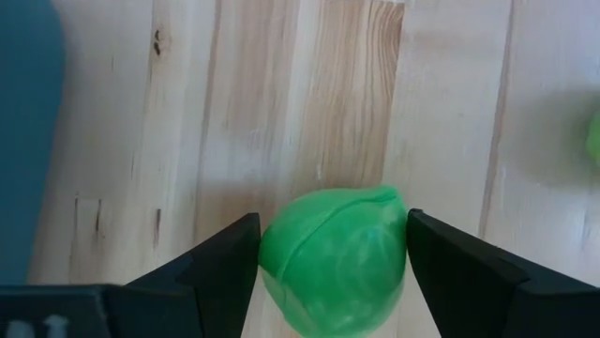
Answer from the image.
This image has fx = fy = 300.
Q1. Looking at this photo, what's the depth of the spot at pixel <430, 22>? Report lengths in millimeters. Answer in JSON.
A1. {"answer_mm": 127}

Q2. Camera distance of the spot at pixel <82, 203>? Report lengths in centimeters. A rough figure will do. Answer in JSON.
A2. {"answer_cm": 13}

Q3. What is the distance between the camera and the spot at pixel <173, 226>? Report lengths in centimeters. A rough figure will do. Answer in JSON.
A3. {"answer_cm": 13}

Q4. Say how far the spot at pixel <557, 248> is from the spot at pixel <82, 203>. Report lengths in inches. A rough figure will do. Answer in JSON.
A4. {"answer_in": 8}

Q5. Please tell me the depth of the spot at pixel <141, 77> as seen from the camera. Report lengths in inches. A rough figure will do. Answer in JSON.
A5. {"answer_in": 5}

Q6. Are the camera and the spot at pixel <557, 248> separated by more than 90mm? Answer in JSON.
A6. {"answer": true}

